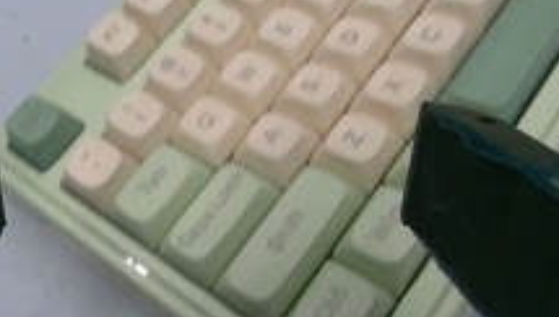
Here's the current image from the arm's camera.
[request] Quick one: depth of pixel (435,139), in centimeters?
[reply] 10.0 centimeters
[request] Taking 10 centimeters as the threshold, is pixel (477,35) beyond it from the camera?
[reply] yes
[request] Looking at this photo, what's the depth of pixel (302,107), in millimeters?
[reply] 156 millimeters
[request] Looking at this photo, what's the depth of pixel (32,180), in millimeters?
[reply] 161 millimeters
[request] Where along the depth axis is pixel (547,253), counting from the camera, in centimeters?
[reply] 8.1 centimeters
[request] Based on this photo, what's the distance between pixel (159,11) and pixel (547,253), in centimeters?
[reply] 13.5 centimeters
